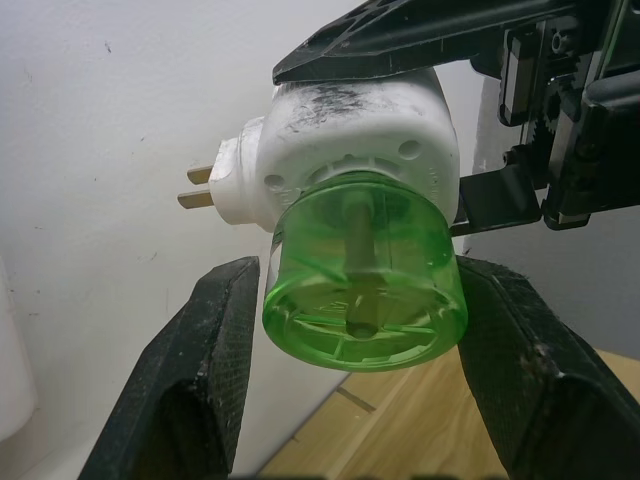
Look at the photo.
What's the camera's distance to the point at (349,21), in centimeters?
9.7 centimeters.
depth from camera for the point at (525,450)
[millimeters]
63 millimeters.
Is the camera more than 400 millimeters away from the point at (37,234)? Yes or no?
No.
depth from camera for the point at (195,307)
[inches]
2.8 inches.
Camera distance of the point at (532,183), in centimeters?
13.2 centimeters.
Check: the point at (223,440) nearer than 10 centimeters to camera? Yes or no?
Yes.
